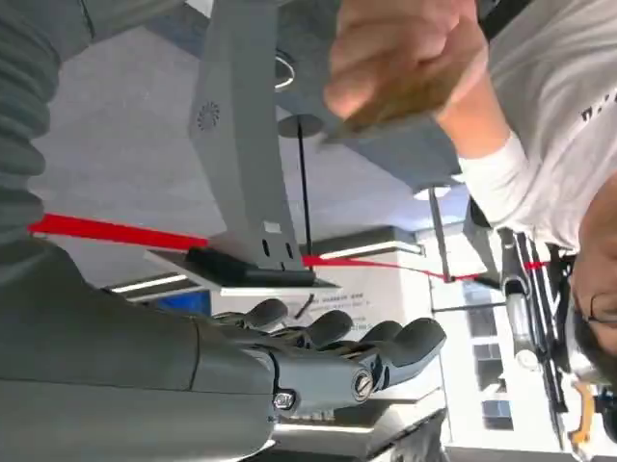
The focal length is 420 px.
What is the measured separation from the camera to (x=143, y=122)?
2.314 meters

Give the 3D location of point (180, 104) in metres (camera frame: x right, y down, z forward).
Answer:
(-0.653, -0.649, 2.155)

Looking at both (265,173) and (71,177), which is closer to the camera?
(265,173)

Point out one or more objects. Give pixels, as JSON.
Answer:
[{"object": "card", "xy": [403, 96]}]

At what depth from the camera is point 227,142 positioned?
1184 millimetres

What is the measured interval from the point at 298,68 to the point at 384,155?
1.369 metres

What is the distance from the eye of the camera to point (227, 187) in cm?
117.0

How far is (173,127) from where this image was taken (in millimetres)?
2396

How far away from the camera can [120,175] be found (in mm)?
3039

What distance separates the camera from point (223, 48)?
4.062ft

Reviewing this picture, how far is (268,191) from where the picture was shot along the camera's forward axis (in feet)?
3.964

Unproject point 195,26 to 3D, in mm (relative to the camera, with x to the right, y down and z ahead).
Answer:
(-434, -787, 1612)

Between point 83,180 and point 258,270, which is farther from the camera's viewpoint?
point 83,180

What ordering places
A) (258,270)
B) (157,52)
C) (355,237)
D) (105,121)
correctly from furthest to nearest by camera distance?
(355,237) → (105,121) → (157,52) → (258,270)

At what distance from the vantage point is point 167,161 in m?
2.859

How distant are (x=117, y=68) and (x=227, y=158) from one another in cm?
100.4

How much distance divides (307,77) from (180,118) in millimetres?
764

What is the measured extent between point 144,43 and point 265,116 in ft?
2.502
